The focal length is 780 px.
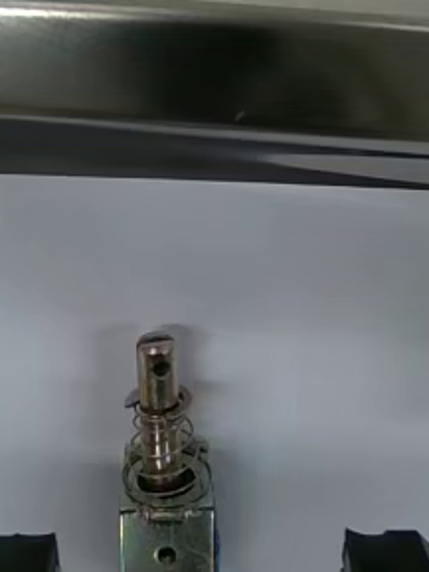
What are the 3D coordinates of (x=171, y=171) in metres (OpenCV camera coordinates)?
(-0.006, -0.016, 0.105)

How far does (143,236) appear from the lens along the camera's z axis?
110mm

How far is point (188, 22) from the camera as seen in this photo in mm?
71

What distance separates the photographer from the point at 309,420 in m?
0.125

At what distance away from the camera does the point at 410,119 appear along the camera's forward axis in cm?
7.6

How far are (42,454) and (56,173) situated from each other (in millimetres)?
46

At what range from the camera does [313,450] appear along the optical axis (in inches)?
5.00

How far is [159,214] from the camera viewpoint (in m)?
0.109

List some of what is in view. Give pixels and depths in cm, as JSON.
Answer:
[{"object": "metal tray", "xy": [248, 82], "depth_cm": 7.4}]

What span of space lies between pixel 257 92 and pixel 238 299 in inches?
1.80

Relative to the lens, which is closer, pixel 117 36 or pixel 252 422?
pixel 117 36

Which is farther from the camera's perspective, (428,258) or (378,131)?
(428,258)

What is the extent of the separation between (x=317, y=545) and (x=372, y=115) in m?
0.084

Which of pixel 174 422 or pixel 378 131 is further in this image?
pixel 174 422

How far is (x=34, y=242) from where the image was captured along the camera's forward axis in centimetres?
10.9

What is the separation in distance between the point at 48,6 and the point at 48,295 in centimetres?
5.1

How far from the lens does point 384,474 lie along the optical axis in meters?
0.130

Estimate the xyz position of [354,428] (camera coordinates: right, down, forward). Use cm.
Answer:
(2.2, 2.2, 12.6)
